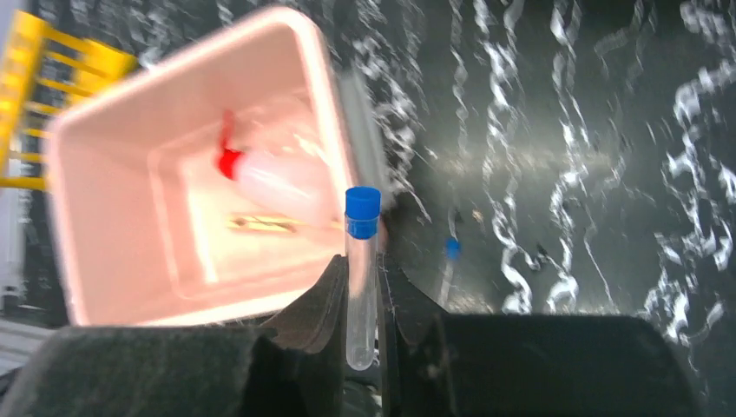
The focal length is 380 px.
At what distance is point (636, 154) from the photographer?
12.73 inches

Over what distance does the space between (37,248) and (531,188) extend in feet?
2.25

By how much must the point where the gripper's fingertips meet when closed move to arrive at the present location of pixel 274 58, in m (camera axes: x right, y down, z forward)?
(-0.077, -0.148, 0.165)

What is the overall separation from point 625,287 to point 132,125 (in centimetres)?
48.6

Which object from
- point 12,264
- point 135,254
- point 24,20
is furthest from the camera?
point 12,264

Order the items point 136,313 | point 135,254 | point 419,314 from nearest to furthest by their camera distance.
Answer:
point 419,314, point 136,313, point 135,254

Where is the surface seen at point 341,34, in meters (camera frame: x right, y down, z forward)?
(-0.029, -0.193, 0.407)

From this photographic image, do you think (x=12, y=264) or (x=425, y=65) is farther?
(x=12, y=264)

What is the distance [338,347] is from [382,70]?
13.87 inches

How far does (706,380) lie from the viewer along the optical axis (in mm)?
309

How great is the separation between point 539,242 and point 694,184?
0.428 ft

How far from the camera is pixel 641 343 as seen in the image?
0.03 meters

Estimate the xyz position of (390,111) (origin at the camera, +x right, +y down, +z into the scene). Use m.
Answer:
(0.022, -0.104, 0.391)

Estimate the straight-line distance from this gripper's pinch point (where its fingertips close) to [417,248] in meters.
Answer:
0.24

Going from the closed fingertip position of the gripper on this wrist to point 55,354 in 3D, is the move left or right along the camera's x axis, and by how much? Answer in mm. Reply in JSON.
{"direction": "left", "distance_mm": 25}

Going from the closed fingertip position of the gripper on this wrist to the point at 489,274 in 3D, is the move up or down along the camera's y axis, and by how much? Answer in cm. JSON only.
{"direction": "down", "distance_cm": 4.1}

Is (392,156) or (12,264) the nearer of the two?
(392,156)

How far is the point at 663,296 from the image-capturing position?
0.32 metres

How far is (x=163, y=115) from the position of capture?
0.37 metres

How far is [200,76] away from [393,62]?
0.617ft

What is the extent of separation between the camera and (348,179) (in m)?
0.25

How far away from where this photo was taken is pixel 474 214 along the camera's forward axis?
1.199ft

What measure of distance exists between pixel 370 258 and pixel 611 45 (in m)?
0.33

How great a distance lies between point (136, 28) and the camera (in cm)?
49.6

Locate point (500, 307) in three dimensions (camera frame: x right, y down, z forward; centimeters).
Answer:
(12.6, 9.0, 35.9)

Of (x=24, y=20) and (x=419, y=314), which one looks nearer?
(x=419, y=314)

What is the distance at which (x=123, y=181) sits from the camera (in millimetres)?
403
